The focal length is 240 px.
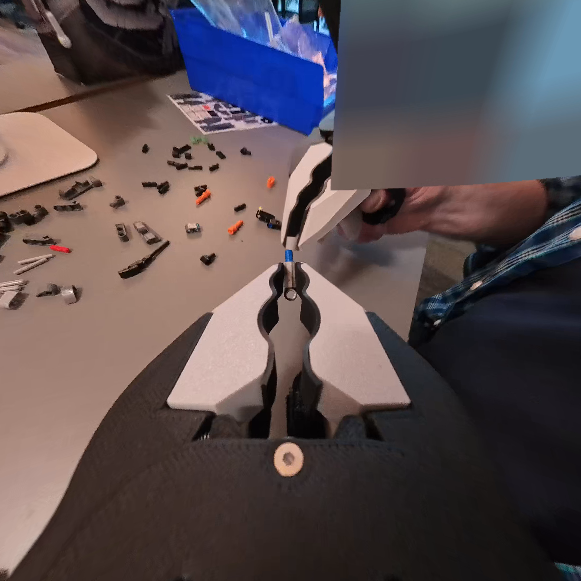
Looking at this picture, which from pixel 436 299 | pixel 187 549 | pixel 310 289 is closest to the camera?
pixel 187 549

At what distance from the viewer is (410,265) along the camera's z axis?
11.70 inches

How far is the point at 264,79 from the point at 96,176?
30.8 cm

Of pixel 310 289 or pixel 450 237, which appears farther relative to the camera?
pixel 450 237

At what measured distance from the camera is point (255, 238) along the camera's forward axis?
0.927 feet

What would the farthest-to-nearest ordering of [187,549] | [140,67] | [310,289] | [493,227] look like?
[140,67] → [493,227] → [310,289] → [187,549]

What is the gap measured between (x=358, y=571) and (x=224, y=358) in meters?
0.054

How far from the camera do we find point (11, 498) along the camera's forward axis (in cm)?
13.6

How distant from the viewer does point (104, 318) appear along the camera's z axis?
20.2 cm

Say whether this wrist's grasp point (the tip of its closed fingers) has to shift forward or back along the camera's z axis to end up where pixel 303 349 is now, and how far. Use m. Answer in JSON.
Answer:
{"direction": "forward", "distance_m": 0.063}

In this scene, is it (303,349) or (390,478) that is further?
(303,349)

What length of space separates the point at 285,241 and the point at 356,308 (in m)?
0.078

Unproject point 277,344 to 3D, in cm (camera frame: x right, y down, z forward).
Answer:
(-1.1, 4.7, 21.4)

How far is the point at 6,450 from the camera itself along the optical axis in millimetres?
147

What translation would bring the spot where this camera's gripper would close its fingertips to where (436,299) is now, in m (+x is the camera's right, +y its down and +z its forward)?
(0.194, 0.027, 0.172)

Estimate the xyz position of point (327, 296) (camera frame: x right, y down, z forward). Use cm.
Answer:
(1.6, 0.2, 10.4)

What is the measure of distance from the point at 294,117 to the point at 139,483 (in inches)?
20.47

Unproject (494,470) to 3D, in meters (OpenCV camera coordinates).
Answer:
(0.111, 0.097, 0.132)

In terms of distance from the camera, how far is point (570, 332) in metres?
0.140

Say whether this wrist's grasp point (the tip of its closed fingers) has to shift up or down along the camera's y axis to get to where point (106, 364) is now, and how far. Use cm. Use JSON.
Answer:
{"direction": "down", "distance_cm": 7.1}

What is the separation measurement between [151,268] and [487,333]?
29.2 cm

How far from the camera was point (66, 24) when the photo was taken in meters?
0.368

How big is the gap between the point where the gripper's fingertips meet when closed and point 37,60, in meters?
0.689

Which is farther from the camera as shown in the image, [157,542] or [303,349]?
[303,349]

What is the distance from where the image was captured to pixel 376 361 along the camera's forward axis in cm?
7.5

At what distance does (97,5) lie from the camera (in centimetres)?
38.1

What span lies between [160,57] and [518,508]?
0.773 metres
